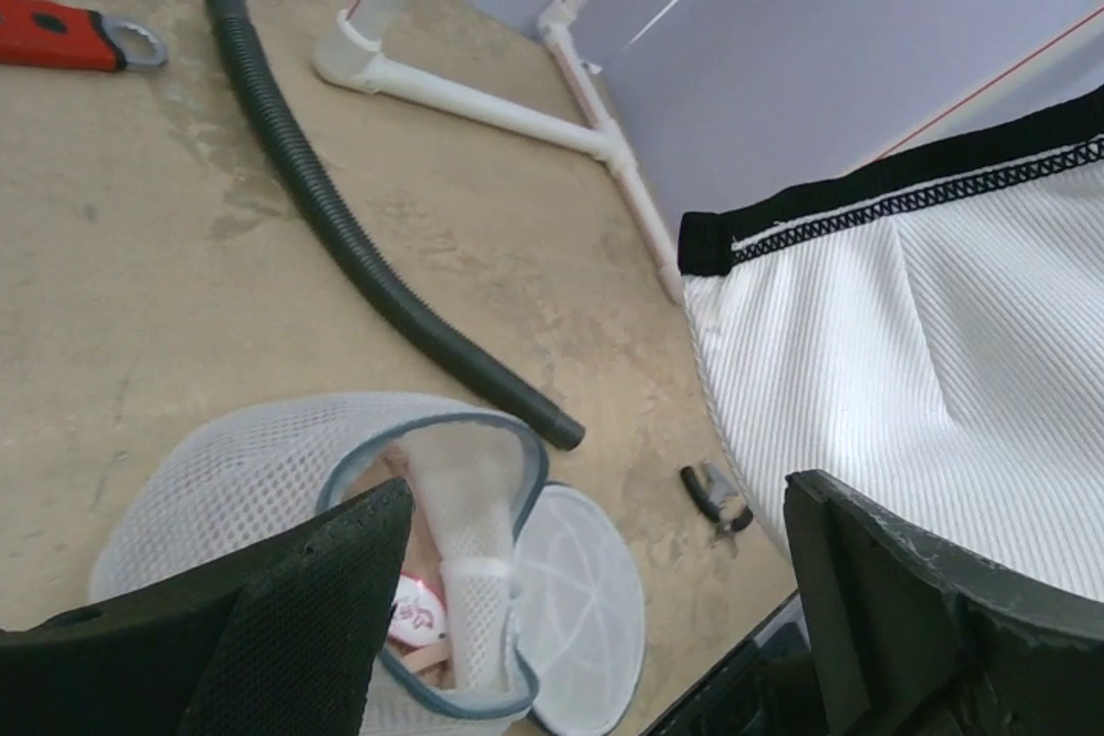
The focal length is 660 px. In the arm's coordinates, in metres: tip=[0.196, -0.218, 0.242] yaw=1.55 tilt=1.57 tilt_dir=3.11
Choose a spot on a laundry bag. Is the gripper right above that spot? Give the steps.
Laundry bag: pixel (956, 341)
Going straight down, the gripper lands at: (197, 697)
Error right in the picture ≈ 0.059 m
Error up in the picture ≈ 0.042 m
Picture right, in the arm's axes = (cos(yaw), sin(yaw)) = (cos(1.55), sin(1.55)) = (0.021, 1.000)
Picture up, in the arm's axes = (-sin(yaw), cos(yaw)) = (-1.000, 0.021)
Move = error right * picture right + error up * picture up = 0.059 * (0.021, 1.000) + 0.042 * (-1.000, 0.021) = (-0.041, 0.060) m
Target = tip + move = (0.196, -0.218) + (-0.041, 0.060) = (0.155, -0.158) m
Distance to move = sqrt((-0.041)^2 + 0.060^2) = 0.073 m
Lined up (within 0.02 m)? 0.073 >= 0.02, so no
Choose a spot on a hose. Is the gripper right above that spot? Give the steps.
Hose: pixel (459, 356)
Going straight down, the gripper lands at: (197, 697)
Error right in the picture ≈ 0.063 m
Error up in the picture ≈ 0.222 m
Picture right, in the arm's axes = (cos(yaw), sin(yaw)) = (cos(1.55), sin(1.55)) = (0.021, 1.000)
Picture up, in the arm's axes = (-sin(yaw), cos(yaw)) = (-1.000, 0.021)
Move = error right * picture right + error up * picture up = 0.063 * (0.021, 1.000) + 0.222 * (-1.000, 0.021) = (-0.221, 0.068) m
Target = tip + move = (0.196, -0.218) + (-0.221, 0.068) = (-0.025, -0.150) m
Distance to move = sqrt((-0.221)^2 + 0.068^2) = 0.231 m
Lined up (within 0.02 m)? 0.231 >= 0.02, so no
